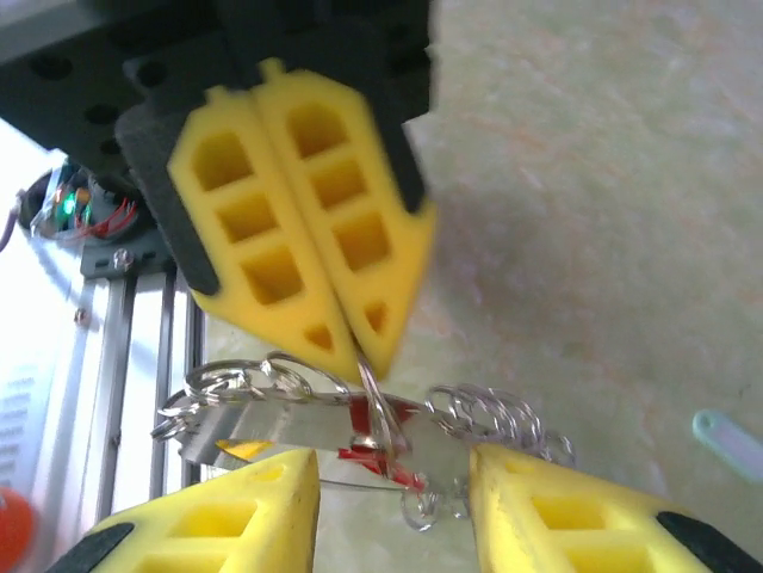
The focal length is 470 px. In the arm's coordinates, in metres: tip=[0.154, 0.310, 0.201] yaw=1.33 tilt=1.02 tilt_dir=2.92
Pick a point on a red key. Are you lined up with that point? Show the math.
Red key: pixel (397, 473)
Where the gripper would land if lowered straight down: (395, 484)
Gap right in the image ≈ 0.000 m
Gap up in the image ≈ 0.003 m
Image right, in the arm's axes = (cos(yaw), sin(yaw)) = (cos(1.33), sin(1.33)) = (0.238, 0.971)
Image up, in the arm's axes = (-sin(yaw), cos(yaw)) = (-0.971, 0.238)
Move = gap right * image right + gap up * image up = 0.000 * (0.238, 0.971) + 0.003 * (-0.971, 0.238) = (-0.003, 0.001) m
New position = tip + move = (0.154, 0.310) + (-0.003, 0.001) = (0.151, 0.311) m
Distance to move = sqrt((-0.003)^2 + 0.001^2) = 0.003 m
Lined up (within 0.02 m)? 0.003 < 0.02, so yes
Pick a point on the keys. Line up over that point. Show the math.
Keys: pixel (274, 425)
Where the gripper would land if lowered straight down: (395, 484)
Gap right in the image ≈ -0.027 m
Gap up in the image ≈ 0.012 m
Image right, in the arm's axes = (cos(yaw), sin(yaw)) = (cos(1.33), sin(1.33)) = (0.238, 0.971)
Image up, in the arm's axes = (-sin(yaw), cos(yaw)) = (-0.971, 0.238)
Move = gap right * image right + gap up * image up = -0.027 * (0.238, 0.971) + 0.012 * (-0.971, 0.238) = (-0.018, -0.023) m
New position = tip + move = (0.154, 0.310) + (-0.018, -0.023) = (0.136, 0.287) m
Distance to move = sqrt((-0.018)^2 + (-0.023)^2) = 0.029 m
Already lined up (within 0.02 m)? 0.029 >= 0.02, so no
